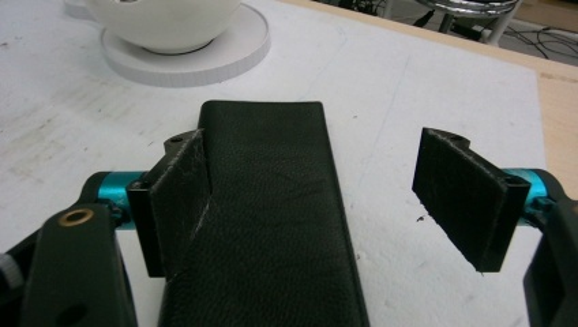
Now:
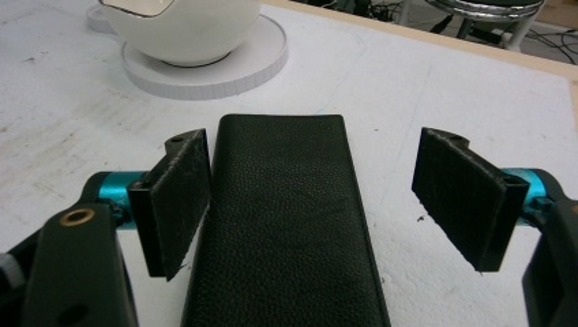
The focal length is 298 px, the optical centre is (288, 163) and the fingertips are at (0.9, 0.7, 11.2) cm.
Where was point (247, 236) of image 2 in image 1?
[227, 216]
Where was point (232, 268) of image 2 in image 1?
[212, 246]
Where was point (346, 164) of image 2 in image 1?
[325, 148]
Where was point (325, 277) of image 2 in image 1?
[302, 253]
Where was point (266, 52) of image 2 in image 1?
[248, 41]
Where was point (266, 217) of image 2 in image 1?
[246, 198]
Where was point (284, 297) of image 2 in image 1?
[262, 272]
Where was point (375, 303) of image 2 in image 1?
[349, 276]
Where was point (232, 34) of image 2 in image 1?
[215, 21]
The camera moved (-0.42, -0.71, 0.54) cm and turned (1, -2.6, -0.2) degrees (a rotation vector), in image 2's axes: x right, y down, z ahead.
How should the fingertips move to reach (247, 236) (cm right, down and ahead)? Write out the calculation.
Match in image 1: (227, 216)
Lens distortion: small
Without the rotation = (227, 216) rotated by (-1, 2.6, 0.2) degrees = (241, 221)
Shift in y = 221 - 236 = -15 px
Pixels from centre = 221 - 163 = 58 px
Depth = (focal length · move down - pixels from centre · move ahead) / shift = (298 · (-0.71) - 58 · 0.54) / (-15) = (-211.58 - 31.32) / (-15) = -242.9 / (-15) = 16.2 cm
Right of the camera = (x - centre x) · depth / focal length = (247 - 288) · 16.2 / 298 = -2.2 cm
Down from the camera = (y - centre y) · depth / focal length = (236 - 163) · 16.2 / 298 = 4.0 cm
From the fingertips = (right, down, depth) - fingertips = (-2.2, 4.0, 16.2) - (0.9, 0.7, 11.2) = (-3.1, 3.3, 5.0) cm
Between the fingers? no
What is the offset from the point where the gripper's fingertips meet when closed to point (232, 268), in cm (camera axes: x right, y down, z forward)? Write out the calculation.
Match in image 1: (212, 246)
Lens distortion: small
Without the rotation = (212, 246) rotated by (-1, 2.6, 0.2) degrees = (226, 250)
Shift in y = 250 - 268 = -18 px
Pixels from centre = 250 - 163 = 87 px
Depth = (focal length · move down - pixels from centre · move ahead) / shift = (298 · (-0.71) - 87 · 0.54) / (-18) = (-211.58 - 46.98) / (-18) = -258.56 / (-18) = 14.4 cm
Right of the camera = (x - centre x) · depth / focal length = (232 - 288) · 14.4 / 298 = -2.7 cm
Down from the camera = (y - centre y) · depth / focal length = (268 - 163) · 14.4 / 298 = 5.1 cm
From the fingertips = (right, down, depth) - fingertips = (-2.7, 5.1, 14.4) - (0.9, 0.7, 11.2) = (-3.6, 4.4, 3.2) cm
Between the fingers? no
